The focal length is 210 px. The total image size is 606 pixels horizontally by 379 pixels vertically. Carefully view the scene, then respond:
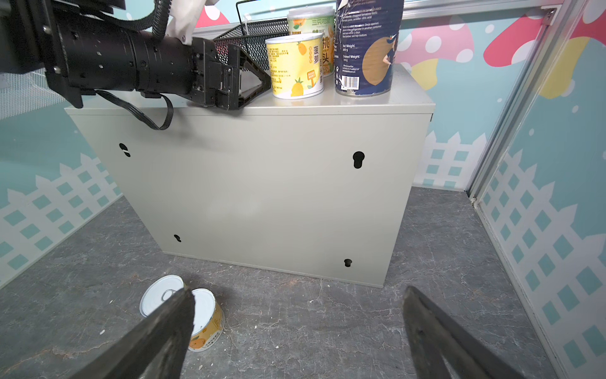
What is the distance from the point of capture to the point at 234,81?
0.799 feet

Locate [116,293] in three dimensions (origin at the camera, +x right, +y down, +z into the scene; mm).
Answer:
(-402, 235, 472)

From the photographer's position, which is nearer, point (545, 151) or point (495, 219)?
point (545, 151)

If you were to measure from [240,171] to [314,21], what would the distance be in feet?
0.77

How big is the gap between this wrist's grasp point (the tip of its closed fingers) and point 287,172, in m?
0.23

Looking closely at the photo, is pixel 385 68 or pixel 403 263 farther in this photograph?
pixel 403 263

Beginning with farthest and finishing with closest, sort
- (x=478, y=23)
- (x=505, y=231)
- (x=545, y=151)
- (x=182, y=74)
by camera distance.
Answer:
(x=505, y=231) > (x=478, y=23) > (x=545, y=151) > (x=182, y=74)

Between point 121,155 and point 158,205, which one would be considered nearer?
point 121,155

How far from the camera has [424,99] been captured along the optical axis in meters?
0.24

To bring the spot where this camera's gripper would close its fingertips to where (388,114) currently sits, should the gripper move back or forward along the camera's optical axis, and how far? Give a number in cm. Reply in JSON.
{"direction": "forward", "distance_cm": 14.5}

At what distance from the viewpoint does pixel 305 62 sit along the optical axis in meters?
0.26

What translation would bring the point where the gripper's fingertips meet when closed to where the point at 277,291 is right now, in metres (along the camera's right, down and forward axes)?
(-0.042, 0.167, 0.349)

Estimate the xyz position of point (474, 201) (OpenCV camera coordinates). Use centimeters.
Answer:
(53.1, 5.9, 63.6)

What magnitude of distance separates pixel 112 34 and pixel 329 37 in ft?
0.90

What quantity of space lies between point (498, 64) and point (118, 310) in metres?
0.97

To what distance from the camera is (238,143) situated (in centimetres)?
30.4

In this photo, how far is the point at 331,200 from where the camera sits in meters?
0.33

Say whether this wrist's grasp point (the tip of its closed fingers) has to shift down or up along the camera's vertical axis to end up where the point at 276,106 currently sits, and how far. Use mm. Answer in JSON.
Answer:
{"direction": "up", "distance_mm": 136}

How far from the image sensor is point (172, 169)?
0.36 metres

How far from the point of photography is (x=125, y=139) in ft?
1.13

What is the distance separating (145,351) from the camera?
6.5cm

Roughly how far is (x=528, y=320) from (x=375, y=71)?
19.14 inches

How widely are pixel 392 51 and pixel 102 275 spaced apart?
0.73m

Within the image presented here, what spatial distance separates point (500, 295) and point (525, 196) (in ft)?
0.71

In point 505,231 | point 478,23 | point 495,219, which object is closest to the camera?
point 478,23

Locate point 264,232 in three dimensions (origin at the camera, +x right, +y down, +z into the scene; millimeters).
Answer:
(-65, 93, 408)

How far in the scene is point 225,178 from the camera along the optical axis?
348 mm
